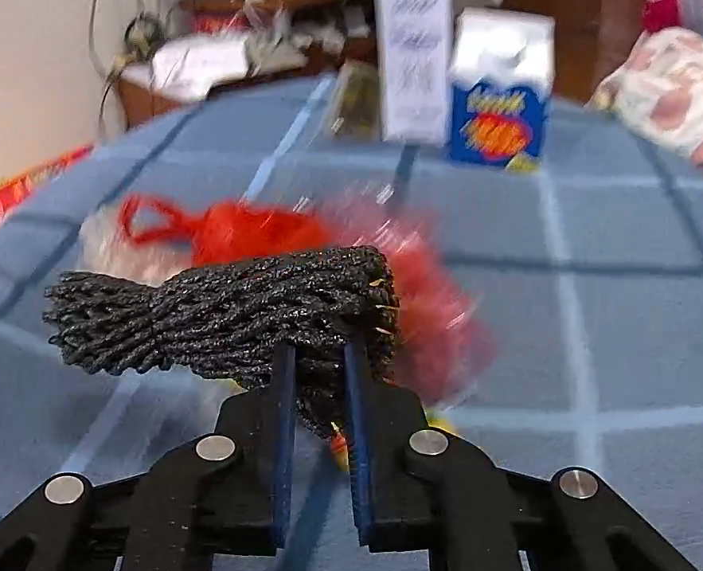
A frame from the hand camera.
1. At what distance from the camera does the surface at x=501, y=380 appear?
217 mm.
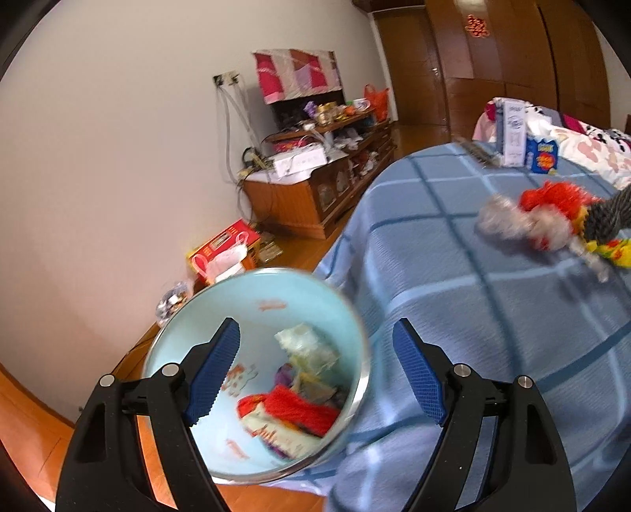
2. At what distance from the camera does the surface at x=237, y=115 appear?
1222 mm.
